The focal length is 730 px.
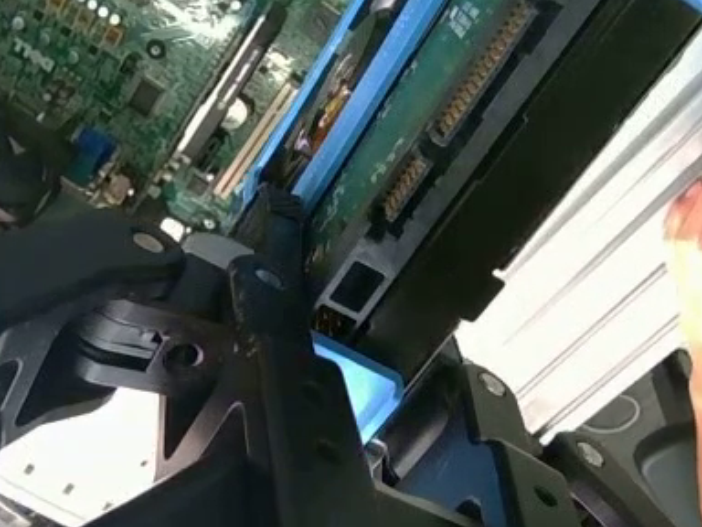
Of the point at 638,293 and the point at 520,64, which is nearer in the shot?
the point at 520,64

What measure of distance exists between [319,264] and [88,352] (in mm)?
46

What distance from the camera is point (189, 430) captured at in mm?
103

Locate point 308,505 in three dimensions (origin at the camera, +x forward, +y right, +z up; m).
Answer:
(0.071, -0.004, -0.024)

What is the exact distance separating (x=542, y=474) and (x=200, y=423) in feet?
0.158

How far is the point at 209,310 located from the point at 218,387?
0.019m

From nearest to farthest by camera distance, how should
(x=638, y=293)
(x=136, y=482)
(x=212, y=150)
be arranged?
(x=212, y=150) → (x=638, y=293) → (x=136, y=482)

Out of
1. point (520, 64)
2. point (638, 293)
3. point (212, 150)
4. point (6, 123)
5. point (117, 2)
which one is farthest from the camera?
point (638, 293)

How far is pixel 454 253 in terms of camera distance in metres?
0.123

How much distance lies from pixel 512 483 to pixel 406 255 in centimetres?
4.3

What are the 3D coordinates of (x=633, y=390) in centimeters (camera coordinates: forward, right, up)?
(160.7, 61.1, -27.8)

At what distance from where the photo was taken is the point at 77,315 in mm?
95

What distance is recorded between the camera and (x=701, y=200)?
453mm

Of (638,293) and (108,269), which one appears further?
(638,293)

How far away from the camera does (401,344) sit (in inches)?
5.15

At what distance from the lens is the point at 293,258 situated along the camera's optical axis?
0.131 m

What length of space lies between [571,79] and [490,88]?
1.2cm

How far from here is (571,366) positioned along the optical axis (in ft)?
1.818

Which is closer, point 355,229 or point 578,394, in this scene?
point 355,229

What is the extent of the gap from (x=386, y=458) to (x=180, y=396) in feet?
0.131

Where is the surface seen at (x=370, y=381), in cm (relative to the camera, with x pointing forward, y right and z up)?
(12.9, 0.3, -2.1)

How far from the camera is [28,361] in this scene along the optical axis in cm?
9.5

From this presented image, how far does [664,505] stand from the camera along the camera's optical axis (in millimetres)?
665
